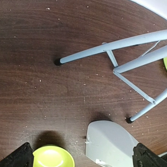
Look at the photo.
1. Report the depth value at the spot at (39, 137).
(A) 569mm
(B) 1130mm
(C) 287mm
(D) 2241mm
(C) 287mm
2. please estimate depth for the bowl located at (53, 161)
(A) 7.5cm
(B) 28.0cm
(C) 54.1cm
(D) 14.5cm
(B) 28.0cm
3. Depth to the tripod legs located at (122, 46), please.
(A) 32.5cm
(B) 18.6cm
(B) 18.6cm
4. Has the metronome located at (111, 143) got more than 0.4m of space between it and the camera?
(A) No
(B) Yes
(A) No
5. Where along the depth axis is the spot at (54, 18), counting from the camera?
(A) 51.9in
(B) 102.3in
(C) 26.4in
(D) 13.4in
(D) 13.4in
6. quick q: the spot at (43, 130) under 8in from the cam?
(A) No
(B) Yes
(A) No
